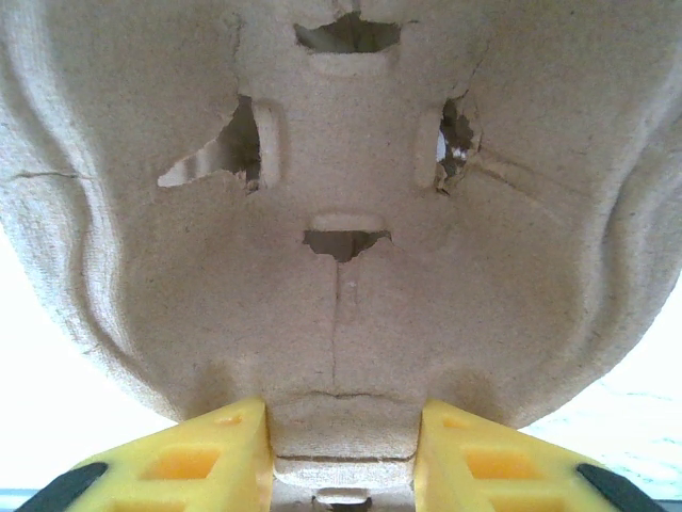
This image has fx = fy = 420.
<question>Out of pixel <313, 338> and pixel <44, 141>, which one is the farther away?</question>
<answer>Pixel <313, 338> is further away.</answer>
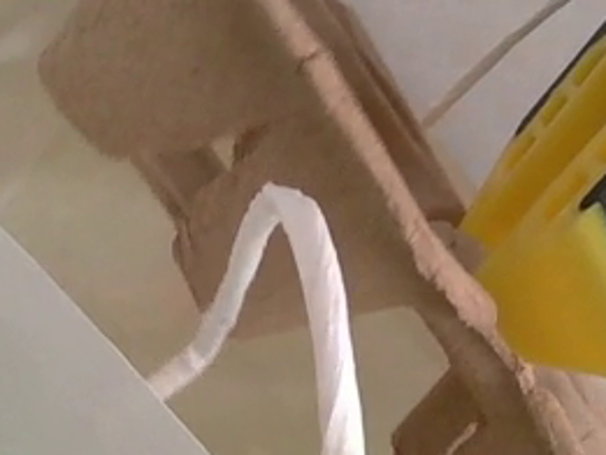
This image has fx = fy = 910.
<question>Out of pixel <330, 196> and pixel <570, 156>, which one is the farther away?</question>
<answer>Pixel <570, 156> is further away.</answer>
